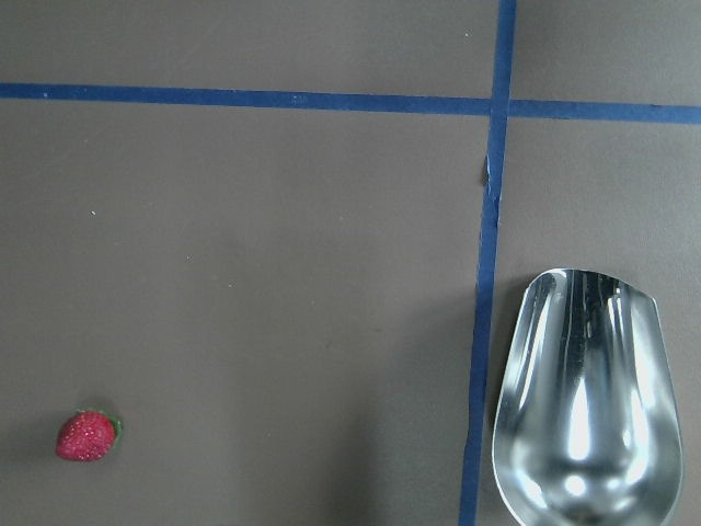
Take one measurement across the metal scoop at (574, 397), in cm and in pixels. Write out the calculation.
Physical span ≈ 9.3 cm
Endpoints: (501, 397), (673, 397)
Span in the image = 673 − 501 = 172 px
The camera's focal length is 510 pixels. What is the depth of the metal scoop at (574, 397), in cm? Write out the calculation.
Distance from the camera = focal length × physical span / span in the image = 510 × 9.3 / 172 = 27.6 cm
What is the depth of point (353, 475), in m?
0.318
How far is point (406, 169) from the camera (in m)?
0.306
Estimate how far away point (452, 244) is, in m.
0.306
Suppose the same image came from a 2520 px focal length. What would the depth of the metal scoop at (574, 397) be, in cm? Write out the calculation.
Distance from the camera = focal length × physical span / span in the image = 2520 × 9.3 / 172 = 136.3 cm
